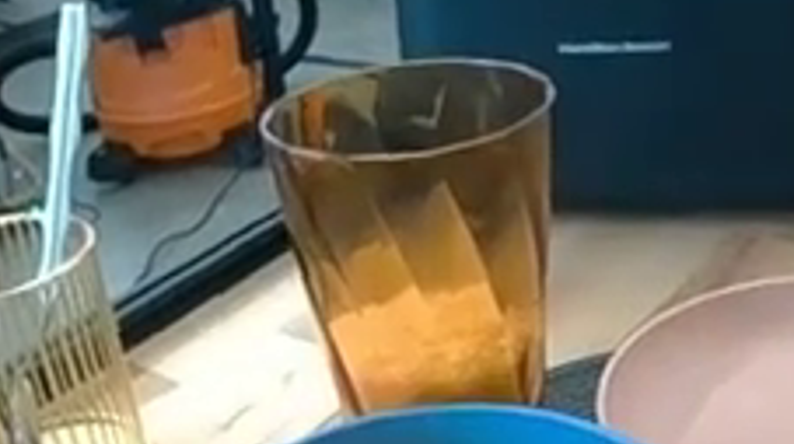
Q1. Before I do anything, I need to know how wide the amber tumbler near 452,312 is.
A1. 7.8 centimeters

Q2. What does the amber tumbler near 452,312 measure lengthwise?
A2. 11.6 centimeters

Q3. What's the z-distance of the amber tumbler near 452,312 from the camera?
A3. 34.7 centimeters

